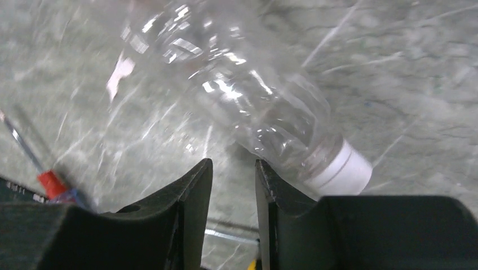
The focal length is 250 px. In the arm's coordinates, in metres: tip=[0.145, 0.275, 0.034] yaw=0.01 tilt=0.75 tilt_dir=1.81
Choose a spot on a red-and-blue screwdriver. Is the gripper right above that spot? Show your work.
Red-and-blue screwdriver: at (53, 184)
Going straight down, the gripper lands at: (242, 155)
Offset right in the image ≈ -0.148 m
Offset up in the image ≈ -0.027 m
Image right, in the arm's axes = (cos(yaw), sin(yaw)) = (cos(0.01), sin(0.01)) = (1.000, 0.010)
Image up, in the arm's axes = (-sin(yaw), cos(yaw)) = (-0.010, 1.000)
Move = offset right × image right + offset up × image up = -0.148 × (1.000, 0.010) + (-0.027) × (-0.010, 1.000) = (-0.148, -0.028) m
New position = tip + move = (0.145, 0.275) + (-0.148, -0.028) = (-0.003, 0.247) m
Distance to move = √((-0.148)² + (-0.028)²) = 0.151 m
Lined up (within 0.02 m)? 0.151 ≥ 0.02, so no
